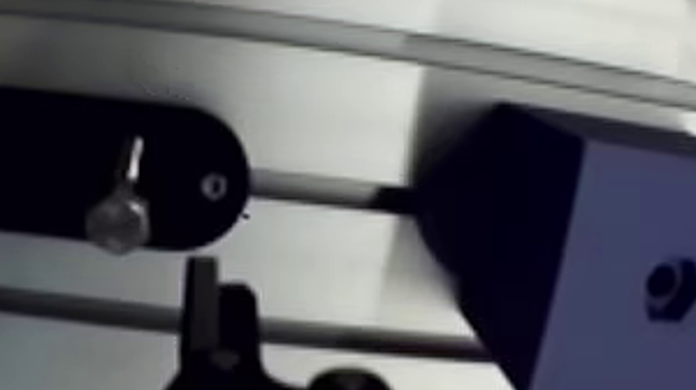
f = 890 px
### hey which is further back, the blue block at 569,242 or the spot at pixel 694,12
The spot at pixel 694,12

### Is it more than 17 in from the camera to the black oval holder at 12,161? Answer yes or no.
No

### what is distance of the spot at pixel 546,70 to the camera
Roughly 30 cm

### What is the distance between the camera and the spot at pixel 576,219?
Roughly 23 cm

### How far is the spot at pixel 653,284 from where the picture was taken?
Roughly 24 cm

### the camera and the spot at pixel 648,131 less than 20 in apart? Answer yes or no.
Yes

